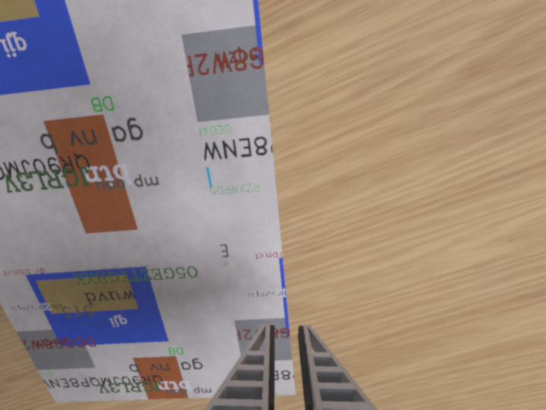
Pixel 434,34 is it farther from camera than pixel 291,267? Answer yes or no.
No

How far does the camera sit from pixel 53,256? Round it.
0.16 meters

How far back from the lens is pixel 480,5? Round it.
0.11 meters

please estimate depth for pixel 160,367
Round it.
0.19 meters

